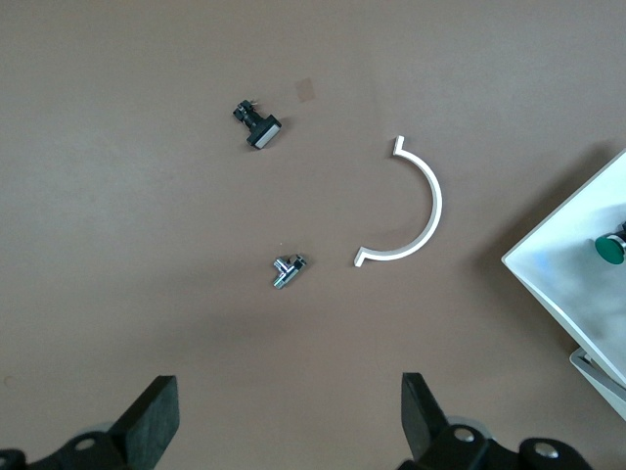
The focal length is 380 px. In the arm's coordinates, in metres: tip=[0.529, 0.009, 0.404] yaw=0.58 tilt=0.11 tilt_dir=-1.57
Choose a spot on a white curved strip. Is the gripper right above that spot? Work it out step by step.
White curved strip: at (366, 254)
Going straight down, the gripper lands at: (326, 231)
Error right in the picture ≈ 0.058 m
Error up in the picture ≈ -0.031 m
Picture right, in the arm's axes = (cos(yaw), sin(yaw)) = (cos(0.58), sin(0.58)) = (0.836, 0.548)
Picture up, in the arm's axes = (-sin(yaw), cos(yaw)) = (-0.548, 0.836)
Move = error right · picture right + error up · picture up = 0.058 · (0.836, 0.548) + (-0.031) · (-0.548, 0.836) = (0.065, 0.006) m
New position = tip + move = (0.529, 0.009) + (0.065, 0.006) = (0.594, 0.015) m
Distance to move = √(0.065² + 0.006²) = 0.065 m
Lined up (within 0.02 m)? 0.065 ≥ 0.02, so no
